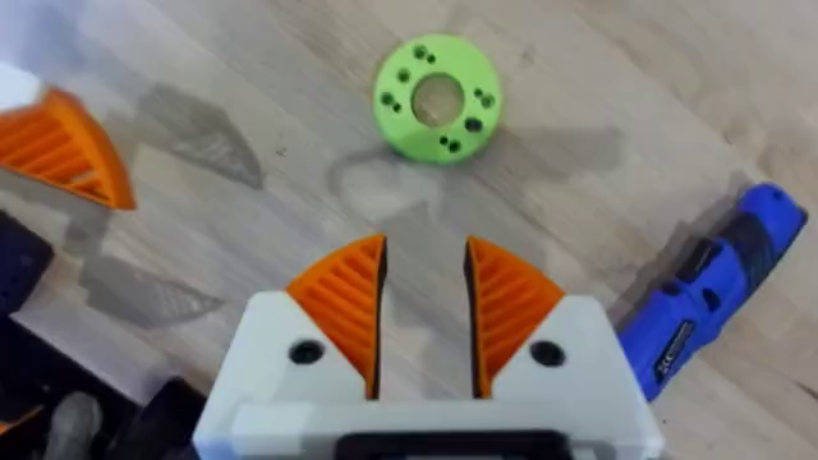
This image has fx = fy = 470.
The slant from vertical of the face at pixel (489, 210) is 90 deg.
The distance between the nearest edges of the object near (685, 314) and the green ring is 165 mm.
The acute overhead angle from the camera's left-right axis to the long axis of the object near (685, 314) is 53 deg.
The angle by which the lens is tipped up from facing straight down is 12 deg.
